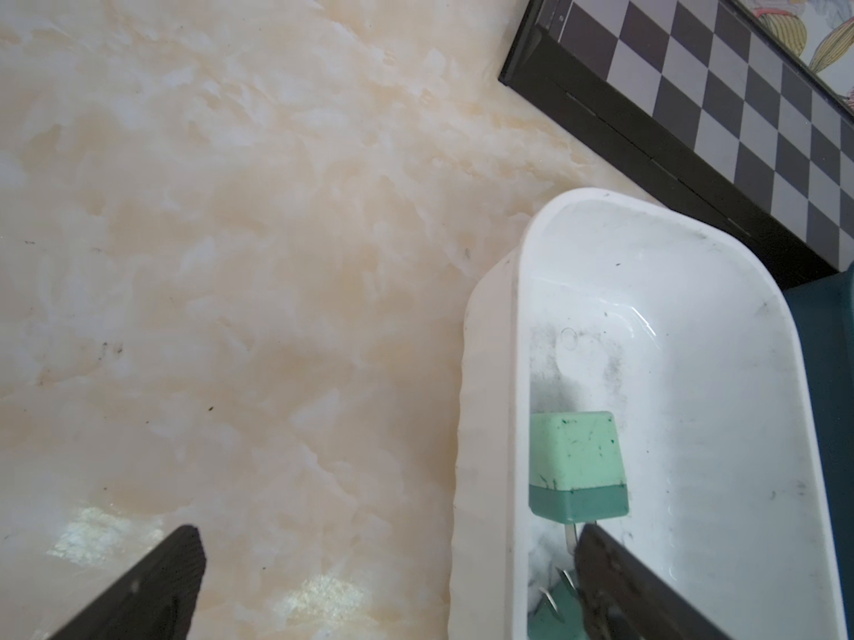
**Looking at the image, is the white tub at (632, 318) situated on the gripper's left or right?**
right

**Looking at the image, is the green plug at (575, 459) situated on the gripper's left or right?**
right

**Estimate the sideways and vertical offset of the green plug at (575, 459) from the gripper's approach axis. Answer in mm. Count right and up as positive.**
[78, -30]

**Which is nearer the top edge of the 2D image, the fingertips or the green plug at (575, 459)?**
the green plug at (575, 459)

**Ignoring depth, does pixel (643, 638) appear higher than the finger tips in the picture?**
no

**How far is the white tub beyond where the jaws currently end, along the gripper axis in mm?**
151

